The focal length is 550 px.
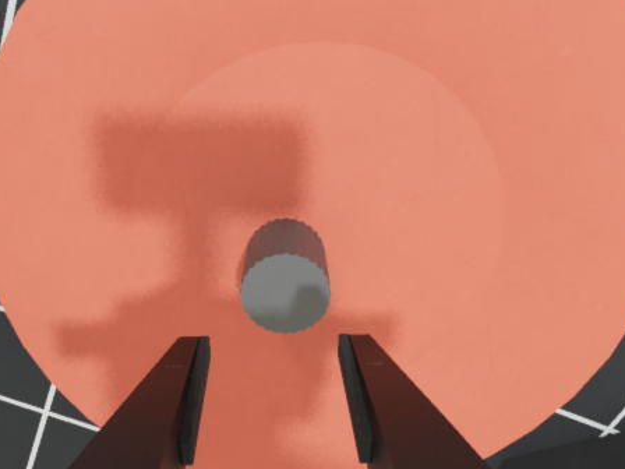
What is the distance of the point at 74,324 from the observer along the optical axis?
199 millimetres

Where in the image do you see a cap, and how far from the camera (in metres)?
(285,277), 0.170 metres

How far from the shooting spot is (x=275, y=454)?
22.6 cm

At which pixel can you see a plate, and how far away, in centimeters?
[348,120], 18.4 centimeters

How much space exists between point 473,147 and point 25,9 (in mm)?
144

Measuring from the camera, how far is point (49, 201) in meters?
0.18

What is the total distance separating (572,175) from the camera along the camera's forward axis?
0.19 metres

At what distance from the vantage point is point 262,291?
0.561 ft

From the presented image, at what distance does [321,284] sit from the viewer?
6.74 inches

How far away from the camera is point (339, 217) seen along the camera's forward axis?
0.644ft

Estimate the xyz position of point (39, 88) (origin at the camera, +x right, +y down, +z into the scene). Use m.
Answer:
(-0.084, -0.045, 0.166)

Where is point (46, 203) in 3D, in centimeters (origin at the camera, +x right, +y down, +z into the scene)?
(-9.0, -1.1, 18.1)

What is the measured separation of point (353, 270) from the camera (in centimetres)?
20.4

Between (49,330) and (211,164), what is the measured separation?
8.8 centimetres
